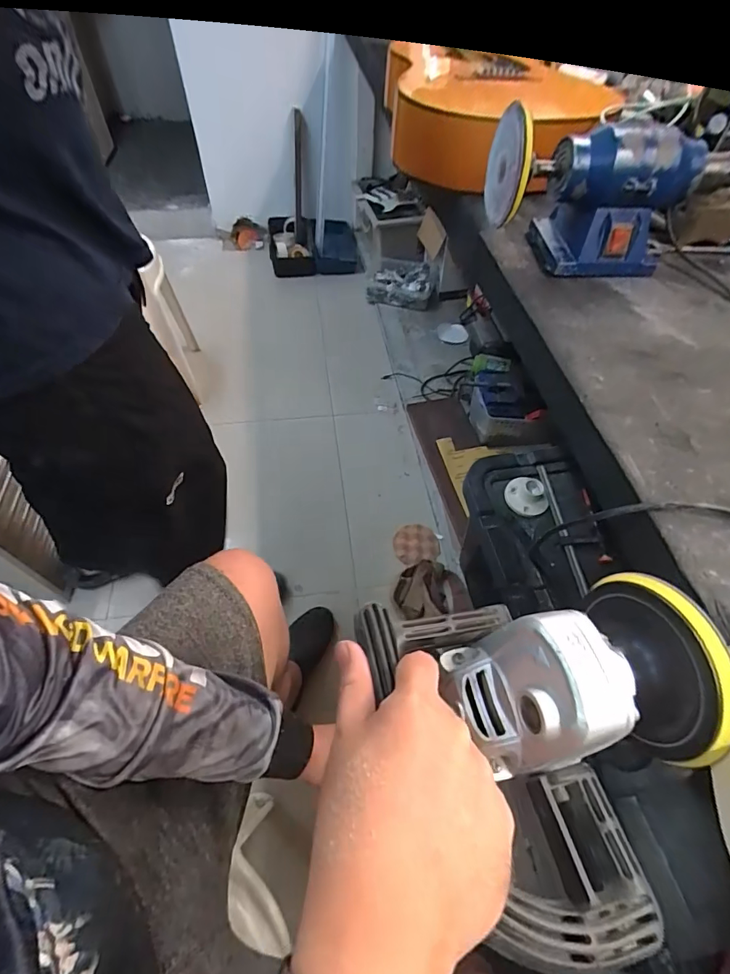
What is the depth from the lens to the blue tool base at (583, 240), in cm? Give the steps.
Opposite edges: (526, 239), (648, 239)
True size across the view ≈ 16.6 cm
Size in pixels = 648 - 526 = 122 px
Focal length ≈ 450 px
Distance = focal length * true size / size in pixels = 450 * 16.6 / 122 = 61.2 cm
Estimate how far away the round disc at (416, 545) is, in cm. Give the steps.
Opposite edges: (392, 545), (440, 545)
True size across the view ≈ 12.8 cm
Size in pixels = 440 - 392 = 48 px
Distance = focal length * true size / size in pixels = 450 * 12.8 / 48 = 120.0 cm
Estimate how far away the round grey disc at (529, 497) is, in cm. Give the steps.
Opposite edges: (504, 497), (546, 498)
True size across the view ≈ 8.1 cm
Size in pixels = sqrt((546 - 504)^2 + (498 - 497)^2) = 42 px
Distance = focal length * true size / size in pixels = 450 * 8.1 / 42 = 86.8 cm
